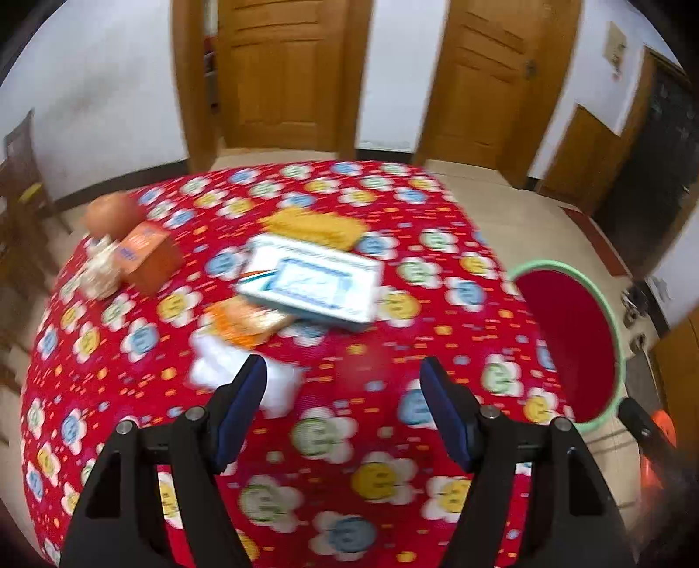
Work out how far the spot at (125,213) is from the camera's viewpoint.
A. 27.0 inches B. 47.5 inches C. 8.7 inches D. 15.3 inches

C. 8.7 inches

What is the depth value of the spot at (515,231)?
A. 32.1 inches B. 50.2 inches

B. 50.2 inches

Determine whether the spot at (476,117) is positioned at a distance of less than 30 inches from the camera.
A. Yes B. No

B. No

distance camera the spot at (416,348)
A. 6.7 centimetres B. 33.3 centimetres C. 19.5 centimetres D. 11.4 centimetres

C. 19.5 centimetres

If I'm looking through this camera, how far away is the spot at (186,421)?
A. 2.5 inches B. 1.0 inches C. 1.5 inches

A. 2.5 inches

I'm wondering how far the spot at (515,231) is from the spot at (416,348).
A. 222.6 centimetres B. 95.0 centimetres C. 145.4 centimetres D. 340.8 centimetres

C. 145.4 centimetres

